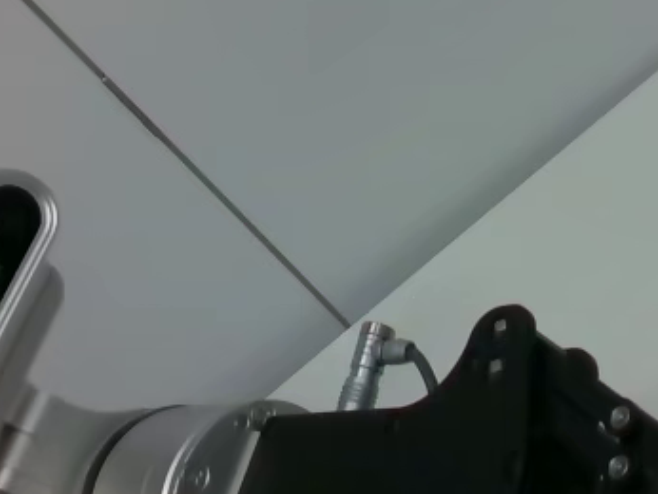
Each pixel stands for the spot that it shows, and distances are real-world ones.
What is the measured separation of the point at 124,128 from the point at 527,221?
244 millimetres

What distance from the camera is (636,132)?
0.690 meters

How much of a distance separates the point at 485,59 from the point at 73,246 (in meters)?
0.272

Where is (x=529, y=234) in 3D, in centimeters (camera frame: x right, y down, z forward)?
(12.0, -0.7, 68.4)

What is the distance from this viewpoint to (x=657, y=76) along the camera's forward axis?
722 millimetres

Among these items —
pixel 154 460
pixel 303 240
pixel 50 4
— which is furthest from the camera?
pixel 303 240

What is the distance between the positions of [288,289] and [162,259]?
0.272 ft

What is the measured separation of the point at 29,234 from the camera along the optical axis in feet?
1.057

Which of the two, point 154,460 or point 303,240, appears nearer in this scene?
point 154,460

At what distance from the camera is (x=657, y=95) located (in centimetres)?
70.6

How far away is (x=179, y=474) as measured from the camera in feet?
0.999

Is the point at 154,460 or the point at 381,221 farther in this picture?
the point at 381,221

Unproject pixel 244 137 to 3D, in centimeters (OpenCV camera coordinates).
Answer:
(-5.0, -6.5, 69.1)

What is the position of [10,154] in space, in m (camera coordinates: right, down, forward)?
(-0.175, -0.052, 0.661)

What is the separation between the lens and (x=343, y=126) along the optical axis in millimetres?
704

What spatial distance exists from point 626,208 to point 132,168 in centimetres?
28.7

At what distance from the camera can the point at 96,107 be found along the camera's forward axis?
0.662 meters

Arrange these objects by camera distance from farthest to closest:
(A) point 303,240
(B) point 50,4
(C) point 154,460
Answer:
1. (A) point 303,240
2. (B) point 50,4
3. (C) point 154,460

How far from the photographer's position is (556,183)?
2.317ft

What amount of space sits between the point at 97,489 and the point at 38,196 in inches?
3.21

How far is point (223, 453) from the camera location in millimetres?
308

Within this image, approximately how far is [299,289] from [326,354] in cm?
4.6
